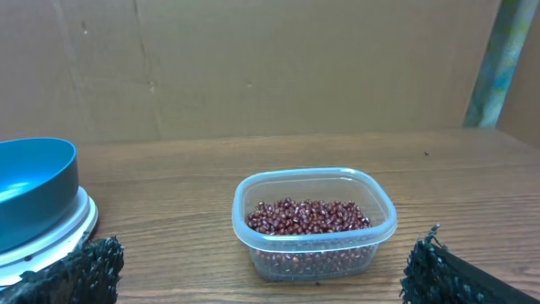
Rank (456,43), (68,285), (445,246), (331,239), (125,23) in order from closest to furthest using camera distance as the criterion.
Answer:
(68,285) < (331,239) < (445,246) < (125,23) < (456,43)

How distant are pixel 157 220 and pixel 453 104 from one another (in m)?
0.622

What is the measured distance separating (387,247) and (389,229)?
8.9 cm

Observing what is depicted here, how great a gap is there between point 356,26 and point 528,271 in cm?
44.2

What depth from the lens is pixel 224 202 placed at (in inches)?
16.70

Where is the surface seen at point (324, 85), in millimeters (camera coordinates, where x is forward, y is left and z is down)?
(594, -109, -134)

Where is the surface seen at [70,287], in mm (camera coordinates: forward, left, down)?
(72, 49, 33)

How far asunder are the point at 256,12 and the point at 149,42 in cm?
20.5

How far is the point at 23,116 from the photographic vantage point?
1.923ft

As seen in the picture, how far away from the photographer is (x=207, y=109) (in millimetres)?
601

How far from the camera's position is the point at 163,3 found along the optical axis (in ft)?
1.676

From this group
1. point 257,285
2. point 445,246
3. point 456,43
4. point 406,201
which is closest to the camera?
point 257,285

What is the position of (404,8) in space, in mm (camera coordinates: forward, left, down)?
(538, -248, -263)

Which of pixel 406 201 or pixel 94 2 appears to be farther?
pixel 94 2

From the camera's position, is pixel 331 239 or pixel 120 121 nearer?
pixel 331 239

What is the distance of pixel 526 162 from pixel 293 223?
0.467 metres

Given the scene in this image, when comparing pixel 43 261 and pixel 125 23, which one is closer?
pixel 43 261

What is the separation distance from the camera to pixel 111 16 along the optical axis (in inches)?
20.29

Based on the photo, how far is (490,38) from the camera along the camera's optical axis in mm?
576

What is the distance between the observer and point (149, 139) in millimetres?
621

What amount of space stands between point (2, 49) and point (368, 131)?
0.723 metres

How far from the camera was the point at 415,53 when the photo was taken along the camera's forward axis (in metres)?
0.577

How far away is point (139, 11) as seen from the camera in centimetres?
51.4
